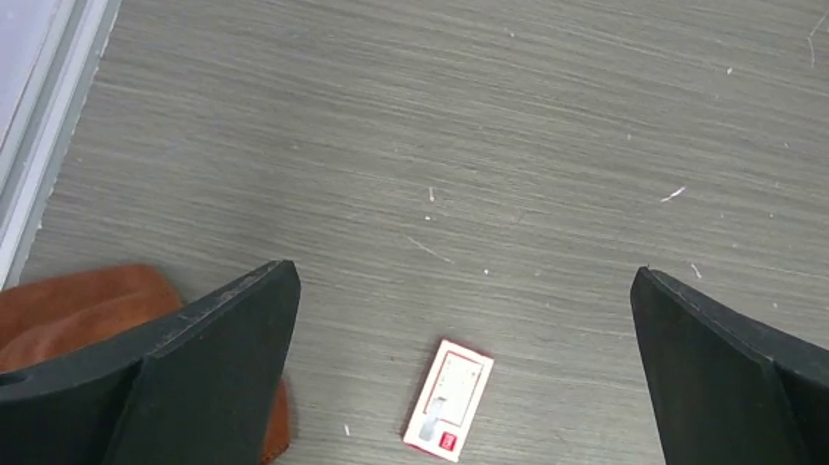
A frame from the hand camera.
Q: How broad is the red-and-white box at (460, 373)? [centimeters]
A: 3.7 cm
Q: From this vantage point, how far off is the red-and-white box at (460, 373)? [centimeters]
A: 37.4 cm
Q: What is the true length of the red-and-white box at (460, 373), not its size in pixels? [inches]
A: 2.7 in
